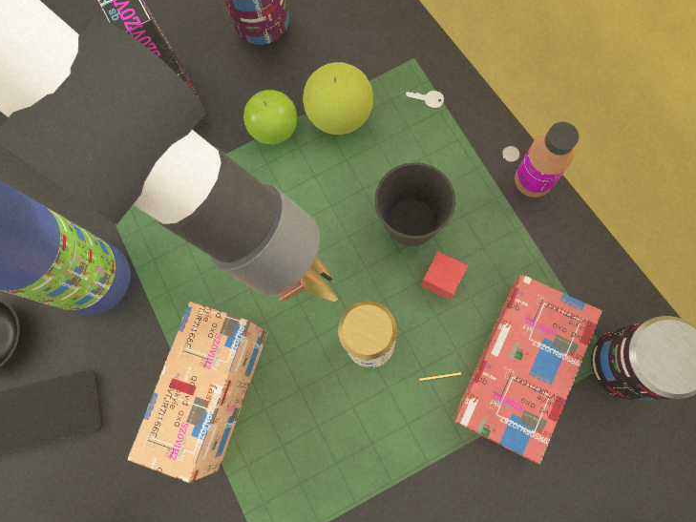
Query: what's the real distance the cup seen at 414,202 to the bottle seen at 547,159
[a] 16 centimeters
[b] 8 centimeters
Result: a
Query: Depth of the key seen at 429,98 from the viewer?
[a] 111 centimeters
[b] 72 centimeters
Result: b
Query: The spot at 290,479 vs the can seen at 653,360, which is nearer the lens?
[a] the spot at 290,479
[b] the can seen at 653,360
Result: b
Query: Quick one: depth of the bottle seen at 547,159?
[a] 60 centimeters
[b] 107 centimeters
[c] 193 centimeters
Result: a
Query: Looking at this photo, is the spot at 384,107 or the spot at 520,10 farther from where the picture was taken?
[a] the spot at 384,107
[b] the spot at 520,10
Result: b
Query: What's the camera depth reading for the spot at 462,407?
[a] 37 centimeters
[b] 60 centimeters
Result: b
